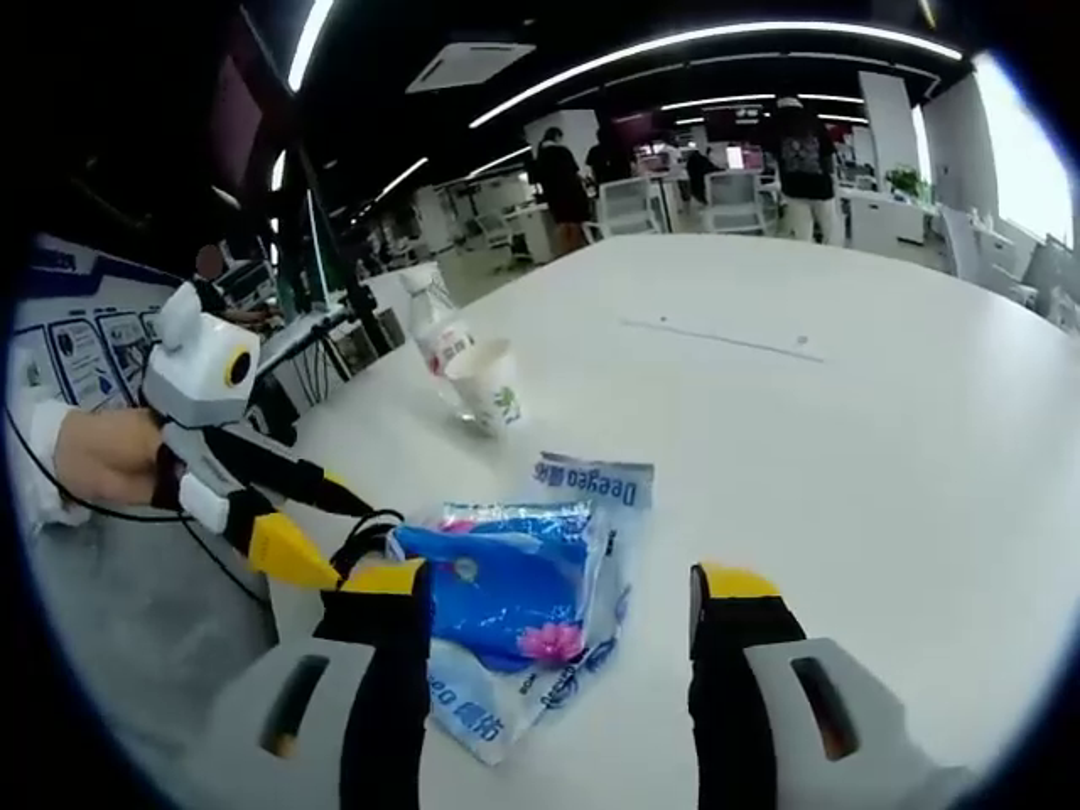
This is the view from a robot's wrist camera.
The longest visible dimension of the paper cup at [481, 372] is 90 mm.
The width of the paper cup at [481, 372] is 57 mm.
From the camera's viewpoint, the closer of the thin white strip at [422, 161] and the paper cup at [481, 372] is the paper cup.
